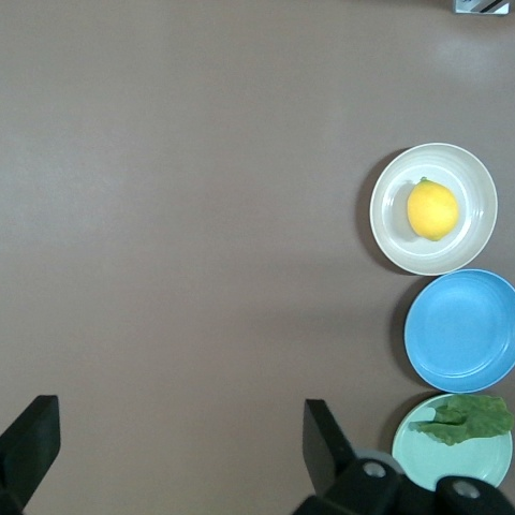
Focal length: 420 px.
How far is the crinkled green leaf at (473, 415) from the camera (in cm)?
66.6
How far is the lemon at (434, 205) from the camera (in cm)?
56.8
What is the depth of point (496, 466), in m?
0.686
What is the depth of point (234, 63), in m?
0.606
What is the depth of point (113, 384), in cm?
64.3
